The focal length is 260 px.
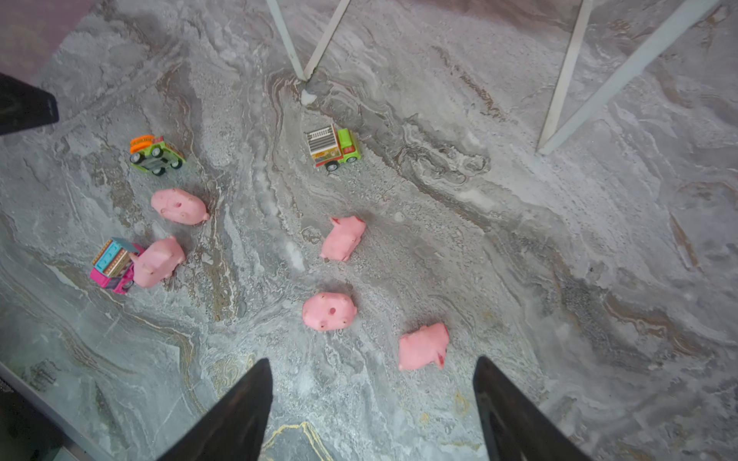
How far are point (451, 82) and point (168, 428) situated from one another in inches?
17.40

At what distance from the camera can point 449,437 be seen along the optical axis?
222mm

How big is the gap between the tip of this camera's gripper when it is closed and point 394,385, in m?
0.165

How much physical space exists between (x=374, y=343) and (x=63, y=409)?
12.29 inches

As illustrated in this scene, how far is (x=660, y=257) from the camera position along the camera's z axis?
24.0 cm

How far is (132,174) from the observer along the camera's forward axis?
30.9cm

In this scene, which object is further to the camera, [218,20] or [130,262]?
[218,20]

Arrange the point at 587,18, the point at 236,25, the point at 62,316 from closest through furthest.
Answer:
the point at 62,316
the point at 587,18
the point at 236,25

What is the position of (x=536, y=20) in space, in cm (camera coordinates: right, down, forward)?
(20.2, -23.3, 31.3)

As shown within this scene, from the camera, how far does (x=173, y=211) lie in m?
0.264

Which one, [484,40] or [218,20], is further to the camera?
[218,20]

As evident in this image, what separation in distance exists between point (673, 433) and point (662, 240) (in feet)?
0.498

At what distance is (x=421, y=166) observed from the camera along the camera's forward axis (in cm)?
28.1

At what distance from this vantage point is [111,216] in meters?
0.299

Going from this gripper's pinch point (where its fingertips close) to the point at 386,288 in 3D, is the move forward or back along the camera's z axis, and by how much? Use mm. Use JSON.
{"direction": "forward", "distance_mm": 161}

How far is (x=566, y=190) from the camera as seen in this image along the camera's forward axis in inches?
10.33

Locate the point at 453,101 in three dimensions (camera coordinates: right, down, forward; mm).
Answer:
(97, -133, 296)

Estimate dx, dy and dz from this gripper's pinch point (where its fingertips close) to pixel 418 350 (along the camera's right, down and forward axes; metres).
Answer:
(0.040, 0.045, 0.119)

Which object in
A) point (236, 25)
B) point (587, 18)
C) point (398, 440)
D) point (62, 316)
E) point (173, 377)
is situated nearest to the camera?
point (398, 440)

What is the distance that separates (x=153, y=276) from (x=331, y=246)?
0.586 feet

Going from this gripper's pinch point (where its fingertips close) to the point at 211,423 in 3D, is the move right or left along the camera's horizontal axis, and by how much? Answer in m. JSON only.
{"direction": "left", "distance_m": 0.042}

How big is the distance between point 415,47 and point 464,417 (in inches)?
14.66

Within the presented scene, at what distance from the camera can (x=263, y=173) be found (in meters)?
0.295

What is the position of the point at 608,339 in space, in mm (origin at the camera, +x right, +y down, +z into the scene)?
(211, 94, 229)

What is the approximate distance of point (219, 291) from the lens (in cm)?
26.8

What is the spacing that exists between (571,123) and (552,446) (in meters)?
0.244

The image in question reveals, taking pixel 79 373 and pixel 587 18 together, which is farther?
pixel 587 18
